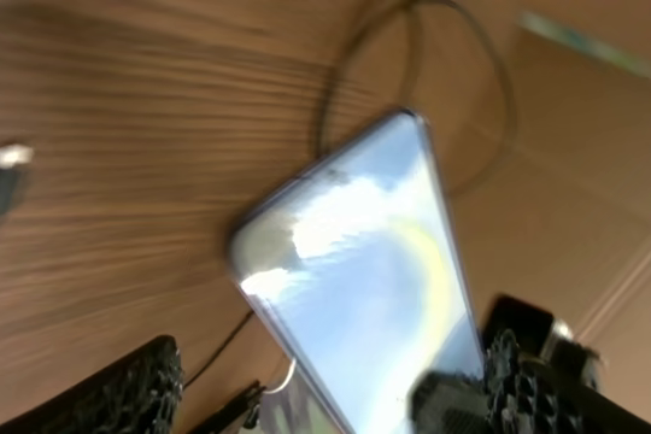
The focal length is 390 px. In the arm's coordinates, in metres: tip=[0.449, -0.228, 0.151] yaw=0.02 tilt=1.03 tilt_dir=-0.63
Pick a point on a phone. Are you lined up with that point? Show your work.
Phone: pixel (346, 263)
Spot straight below the gripper: (2, 88)
Error right in the image ≈ 0.024 m
Error up in the image ≈ -0.006 m
Image right, in the arm's axes = (cos(yaw), sin(yaw)) = (cos(0.02), sin(0.02)) = (1.000, 0.020)
Image up, in the arm's axes = (-sin(yaw), cos(yaw)) = (-0.020, 1.000)
Move = error right * image right + error up * image up = 0.024 * (1.000, 0.020) + (-0.006) * (-0.020, 1.000) = (0.024, -0.006) m
Target = tip + move = (0.449, -0.228) + (0.024, -0.006) = (0.473, -0.234) m
Distance to move = sqrt(0.024^2 + (-0.006)^2) = 0.025 m
Lined up (within 0.02 m)? 0.025 >= 0.02, so no
